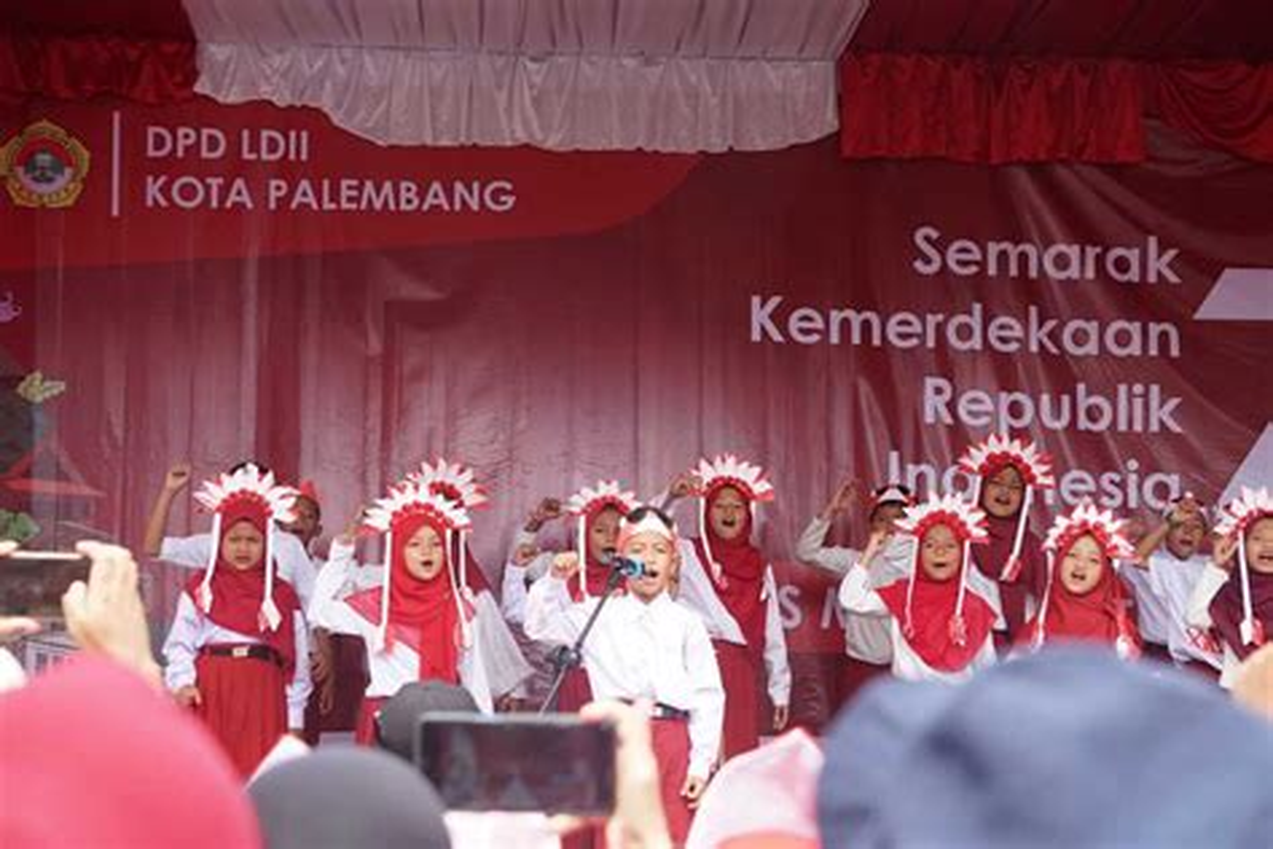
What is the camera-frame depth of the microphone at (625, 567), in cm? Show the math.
Edges: (610, 565), (645, 569)
Actual size across the view ~ 7.9 cm
Size in pixels = sqrt((645 - 610)**2 + (569 - 565)**2) = 35 px
Focal length ~ 3700 px
Distance = focal length * actual size / size in pixels = 3700 * 7.9 / 35 = 835.1 cm
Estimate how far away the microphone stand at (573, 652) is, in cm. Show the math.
Edges: (617, 561), (541, 712)
Actual size across the view ~ 34.9 cm
Size in pixels = sqrt((617 - 541)**2 + (712 - 561)**2) = 169 px
Distance = focal length * actual size / size in pixels = 3700 * 34.9 / 169 = 764.1 cm
